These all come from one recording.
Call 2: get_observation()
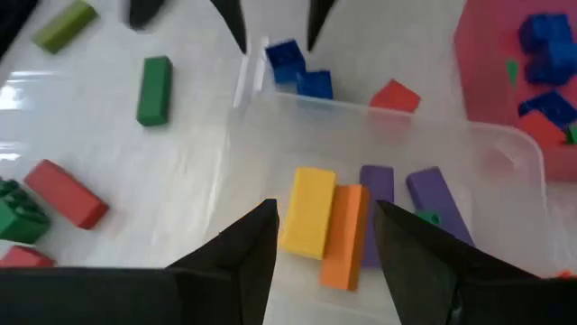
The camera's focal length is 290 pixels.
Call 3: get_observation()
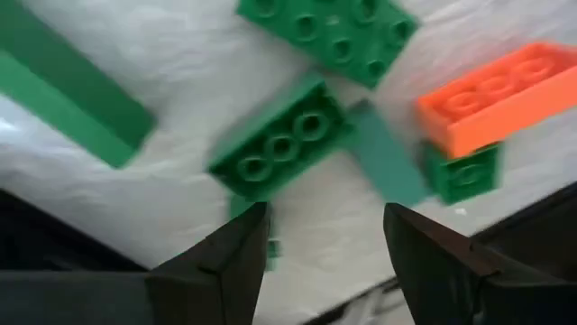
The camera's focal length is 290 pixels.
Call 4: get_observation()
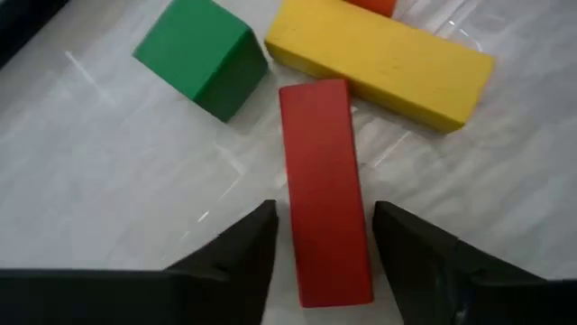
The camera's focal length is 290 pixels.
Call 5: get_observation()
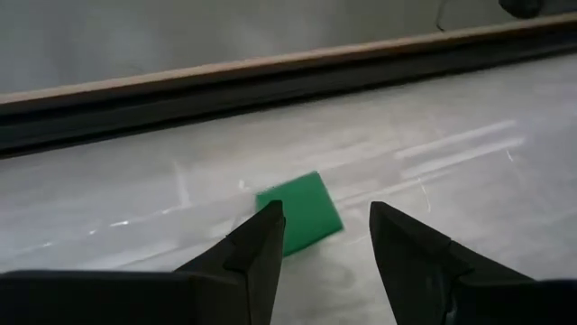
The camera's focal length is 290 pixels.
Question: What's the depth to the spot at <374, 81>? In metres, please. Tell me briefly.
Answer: Roughly 0.182 metres.

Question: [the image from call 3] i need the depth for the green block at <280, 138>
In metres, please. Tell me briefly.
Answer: Somewhere near 0.131 metres.

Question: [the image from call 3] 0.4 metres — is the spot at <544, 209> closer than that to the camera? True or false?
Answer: True.

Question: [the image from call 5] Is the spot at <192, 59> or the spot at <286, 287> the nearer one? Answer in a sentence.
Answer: The spot at <286, 287> is nearer the lens.

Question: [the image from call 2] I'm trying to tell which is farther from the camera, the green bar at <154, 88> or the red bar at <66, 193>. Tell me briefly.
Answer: the green bar

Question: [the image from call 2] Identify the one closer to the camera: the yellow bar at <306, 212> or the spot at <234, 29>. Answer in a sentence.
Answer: The yellow bar at <306, 212> is in front.

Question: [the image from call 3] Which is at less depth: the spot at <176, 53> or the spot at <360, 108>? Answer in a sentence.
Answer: The closer one is the spot at <176, 53>.

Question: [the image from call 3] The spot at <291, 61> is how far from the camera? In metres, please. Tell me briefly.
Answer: 0.136 metres or so.

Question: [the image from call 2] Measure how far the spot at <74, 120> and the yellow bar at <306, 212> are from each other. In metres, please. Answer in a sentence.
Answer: I'd say 0.257 metres.

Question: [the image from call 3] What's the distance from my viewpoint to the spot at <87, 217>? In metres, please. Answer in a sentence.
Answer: It's about 0.168 metres away.

